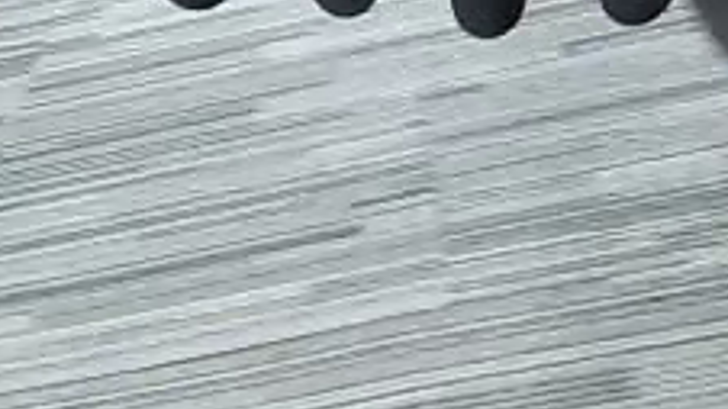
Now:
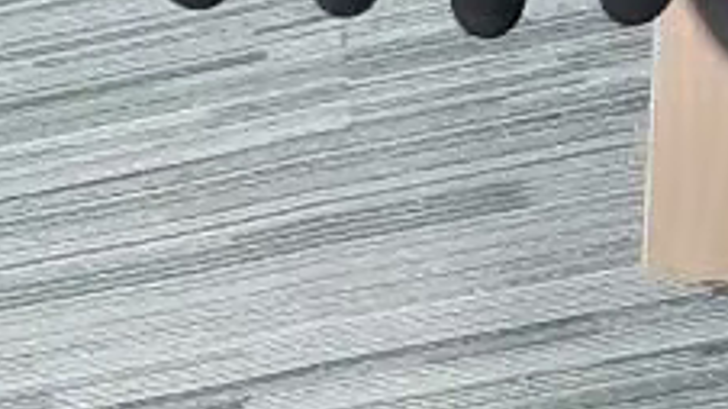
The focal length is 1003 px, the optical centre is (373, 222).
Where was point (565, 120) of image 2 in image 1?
[671, 303]
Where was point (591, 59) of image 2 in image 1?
[694, 239]
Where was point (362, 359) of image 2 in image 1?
out of view
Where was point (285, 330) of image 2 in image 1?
out of view
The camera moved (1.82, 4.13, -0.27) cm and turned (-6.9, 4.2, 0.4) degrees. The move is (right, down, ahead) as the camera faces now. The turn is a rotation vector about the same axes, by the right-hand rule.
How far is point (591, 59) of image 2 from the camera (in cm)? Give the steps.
Same point in image 1: (694, 239)
Lens distortion: small
With the camera's turn undone = (694, 239) rotated by (6.9, -4.2, -0.4) degrees = (616, 117)
Disparity in y = 117 - 59 = 58 px
Pixels from centre = 117 - 222 = -105 px
Depth = (focal length × move down - pixels from centre × move ahead) / disparity = (1003 × 4.13 - (-105) × (-0.27)) / 58 = (4142.39 - 28.35) / 58 = 4114.04 / 58 = 70.9 cm
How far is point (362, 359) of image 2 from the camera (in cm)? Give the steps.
Same point in image 1: out of view, so can't triangulate
Depth ≈ 56.3 cm
